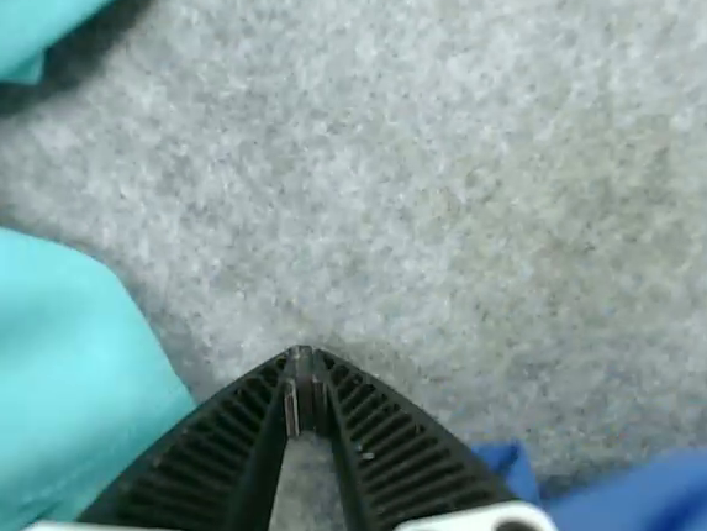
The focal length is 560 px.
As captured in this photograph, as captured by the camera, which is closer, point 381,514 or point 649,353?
point 381,514

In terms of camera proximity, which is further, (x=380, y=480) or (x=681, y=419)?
(x=681, y=419)

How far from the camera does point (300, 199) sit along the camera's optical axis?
0.118m

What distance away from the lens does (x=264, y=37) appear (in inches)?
4.43

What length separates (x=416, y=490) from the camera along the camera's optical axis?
86mm

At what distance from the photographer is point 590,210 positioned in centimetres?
12.8

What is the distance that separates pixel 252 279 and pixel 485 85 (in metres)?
0.064

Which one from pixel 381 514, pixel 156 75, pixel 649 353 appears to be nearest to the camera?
pixel 381 514

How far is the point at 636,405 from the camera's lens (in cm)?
13.6

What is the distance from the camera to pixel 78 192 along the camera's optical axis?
4.35 inches

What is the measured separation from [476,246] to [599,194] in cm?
3.0

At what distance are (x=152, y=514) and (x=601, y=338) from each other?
103 millimetres

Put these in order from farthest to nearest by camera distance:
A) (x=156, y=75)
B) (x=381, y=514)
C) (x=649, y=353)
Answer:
(x=649, y=353), (x=156, y=75), (x=381, y=514)

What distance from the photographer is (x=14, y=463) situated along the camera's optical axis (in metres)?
0.081

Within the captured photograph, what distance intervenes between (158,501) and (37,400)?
0.025 meters

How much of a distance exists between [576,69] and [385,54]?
0.138 feet

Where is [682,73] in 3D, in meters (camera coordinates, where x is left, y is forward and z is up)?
(-0.073, 0.127, 0.043)

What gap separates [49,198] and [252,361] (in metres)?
0.052

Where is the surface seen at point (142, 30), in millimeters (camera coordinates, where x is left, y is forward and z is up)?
(41, 109, 45)

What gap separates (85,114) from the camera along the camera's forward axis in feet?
0.358

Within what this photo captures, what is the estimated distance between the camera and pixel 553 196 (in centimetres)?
12.6

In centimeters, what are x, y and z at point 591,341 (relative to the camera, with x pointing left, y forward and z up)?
(-5.5, 13.2, -1.8)
